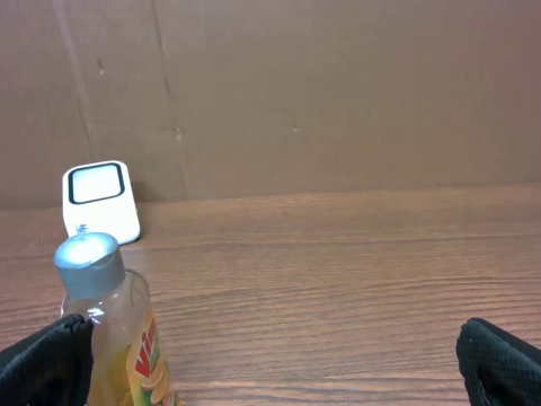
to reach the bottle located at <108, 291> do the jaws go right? No
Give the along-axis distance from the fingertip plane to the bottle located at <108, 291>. Approx. 8.0 centimeters
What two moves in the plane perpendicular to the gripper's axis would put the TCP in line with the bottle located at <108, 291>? Left: 9.2 centimeters, down: 5.0 centimeters
